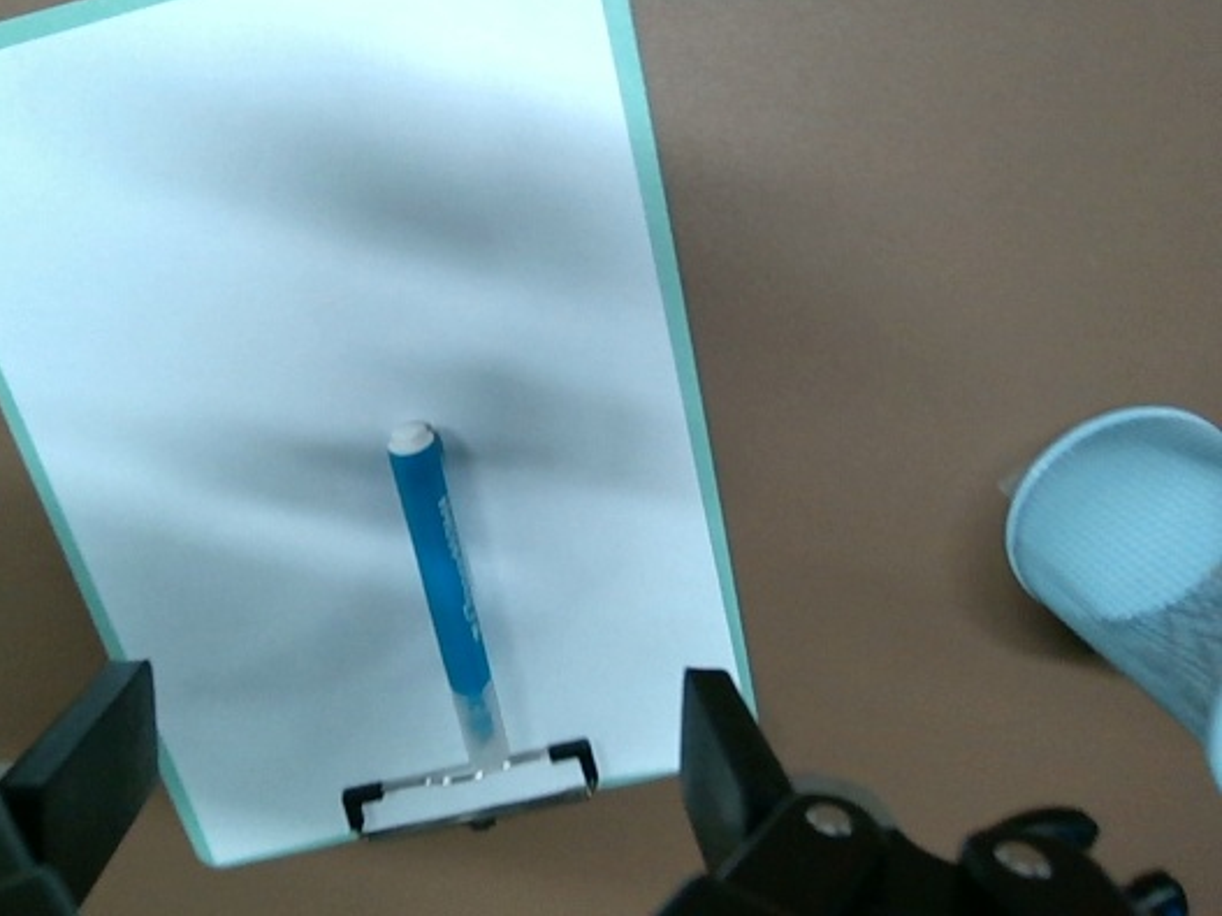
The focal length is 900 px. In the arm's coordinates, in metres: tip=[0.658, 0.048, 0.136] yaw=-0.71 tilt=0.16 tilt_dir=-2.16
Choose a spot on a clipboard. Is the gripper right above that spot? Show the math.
Clipboard: pixel (272, 207)
Going straight down, the gripper lands at: (439, 438)
Offset right in the image ≈ -0.049 m
Offset up in the image ≈ 0.074 m
Image right, in the arm's axes = (cos(yaw), sin(yaw)) = (cos(-0.71), sin(-0.71)) = (0.758, -0.652)
Image up, in the arm's axes = (-sin(yaw), cos(yaw)) = (0.652, 0.758)
Move = offset right × image right + offset up × image up = -0.049 × (0.758, -0.652) + 0.074 × (0.652, 0.758) = (0.011, 0.088) m
Target = tip + move = (0.658, 0.048) + (0.011, 0.088) = (0.669, 0.136) m
Distance to move = √(0.011² + 0.088²) = 0.089 m
Lined up (within 0.02 m)? 0.089 ≥ 0.02, so no
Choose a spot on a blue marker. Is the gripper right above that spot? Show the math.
Blue marker: pixel (416, 451)
Going straight down, the gripper lands at: (439, 438)
Offset right in the image ≈ -0.007 m
Offset up in the image ≈ -0.002 m
Image right, in the arm's axes = (cos(yaw), sin(yaw)) = (cos(-0.71), sin(-0.71)) = (0.758, -0.652)
Image up, in the arm's axes = (-sin(yaw), cos(yaw)) = (0.652, 0.758)
Move = offset right × image right + offset up × image up = -0.007 × (0.758, -0.652) + (-0.002) × (0.652, 0.758) = (-0.007, 0.003) m
Target = tip + move = (0.658, 0.048) + (-0.007, 0.003) = (0.651, 0.051) m
Distance to move = √((-0.007)² + 0.003²) = 0.008 m
Lined up (within 0.02 m)? 0.008 < 0.02, so yes
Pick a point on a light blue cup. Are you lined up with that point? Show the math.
Light blue cup: pixel (1116, 509)
Going straight down, the gripper lands at: (439, 438)
Offset right in the image ≈ 0.226 m
Offset up in the image ≈ -0.028 m
Image right, in the arm's axes = (cos(yaw), sin(yaw)) = (cos(-0.71), sin(-0.71)) = (0.758, -0.652)
Image up, in the arm's axes = (-sin(yaw), cos(yaw)) = (0.652, 0.758)
Move = offset right × image right + offset up × image up = 0.226 × (0.758, -0.652) + (-0.028) × (0.652, 0.758) = (0.153, -0.169) m
Target = tip + move = (0.658, 0.048) + (0.153, -0.169) = (0.811, -0.121) m
Distance to move = √(0.153² + (-0.169)²) = 0.228 m
Lined up (within 0.02 m)? 0.228 ≥ 0.02, so no
